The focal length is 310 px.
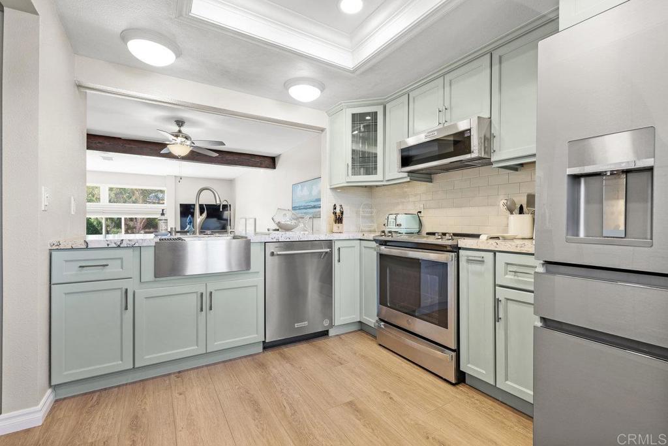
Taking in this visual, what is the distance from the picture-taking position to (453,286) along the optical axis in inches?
79.7

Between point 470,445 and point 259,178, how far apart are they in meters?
6.51

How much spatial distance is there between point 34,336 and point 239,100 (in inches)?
88.5

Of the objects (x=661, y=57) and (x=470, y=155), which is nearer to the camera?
(x=661, y=57)

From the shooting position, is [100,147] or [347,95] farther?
[100,147]

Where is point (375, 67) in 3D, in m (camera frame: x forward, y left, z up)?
(2.44, -0.32, 1.21)

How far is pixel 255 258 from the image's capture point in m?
2.50

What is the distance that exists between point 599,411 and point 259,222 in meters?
6.44

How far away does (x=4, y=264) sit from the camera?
61.4 inches

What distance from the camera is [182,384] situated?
206 cm

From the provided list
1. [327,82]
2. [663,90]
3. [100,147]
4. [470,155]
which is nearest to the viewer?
[663,90]

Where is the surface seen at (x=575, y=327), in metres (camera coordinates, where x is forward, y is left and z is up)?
(1.14, -0.88, -0.38)

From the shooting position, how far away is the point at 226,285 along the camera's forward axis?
7.75ft

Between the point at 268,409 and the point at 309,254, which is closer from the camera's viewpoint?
the point at 268,409

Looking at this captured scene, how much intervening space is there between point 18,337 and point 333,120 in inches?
114

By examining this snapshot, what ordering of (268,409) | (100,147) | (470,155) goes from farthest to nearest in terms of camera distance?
(100,147) → (470,155) → (268,409)

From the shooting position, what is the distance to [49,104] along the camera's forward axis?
1761 millimetres

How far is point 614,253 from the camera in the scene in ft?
3.37

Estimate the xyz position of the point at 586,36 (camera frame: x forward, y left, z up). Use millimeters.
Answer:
(1096, -885, 651)

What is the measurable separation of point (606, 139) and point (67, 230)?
2.94 metres

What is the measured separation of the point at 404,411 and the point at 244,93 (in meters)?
2.82

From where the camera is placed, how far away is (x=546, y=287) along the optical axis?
1.20 metres

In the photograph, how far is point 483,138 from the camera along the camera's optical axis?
209 centimetres
